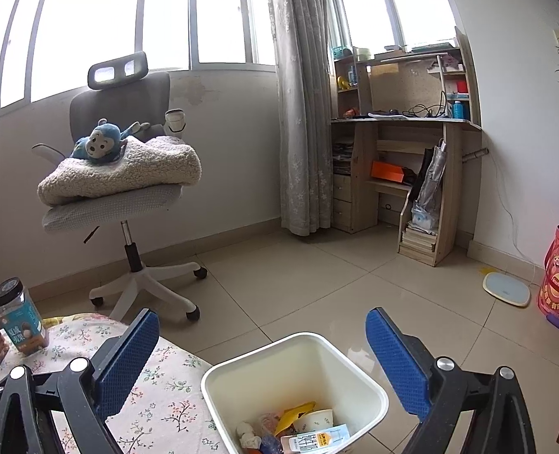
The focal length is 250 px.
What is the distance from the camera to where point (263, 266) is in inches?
48.75

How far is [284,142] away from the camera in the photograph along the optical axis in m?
1.370

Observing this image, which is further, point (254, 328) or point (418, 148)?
point (418, 148)

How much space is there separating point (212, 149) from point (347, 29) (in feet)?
5.030

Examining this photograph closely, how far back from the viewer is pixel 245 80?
4.429 feet

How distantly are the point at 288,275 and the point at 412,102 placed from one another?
1.308 meters

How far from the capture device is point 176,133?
2.819 ft

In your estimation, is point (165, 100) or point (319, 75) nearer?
point (165, 100)

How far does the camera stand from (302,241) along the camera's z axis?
1498 millimetres

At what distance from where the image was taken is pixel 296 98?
1220mm

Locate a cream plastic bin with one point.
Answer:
(354, 380)

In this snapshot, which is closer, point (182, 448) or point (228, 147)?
point (182, 448)

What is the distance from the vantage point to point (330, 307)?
0.903 m

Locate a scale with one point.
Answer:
(505,288)

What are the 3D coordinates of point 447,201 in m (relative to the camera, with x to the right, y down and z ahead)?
(0.790, -0.131, 1.007)

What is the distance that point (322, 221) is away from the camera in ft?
5.052

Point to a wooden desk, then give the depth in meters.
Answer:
[453, 191], 1.042 meters

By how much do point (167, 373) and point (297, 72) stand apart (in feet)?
4.540

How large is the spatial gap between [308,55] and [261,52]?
378mm

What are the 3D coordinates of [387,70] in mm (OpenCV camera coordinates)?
(747, -1073, 1393)
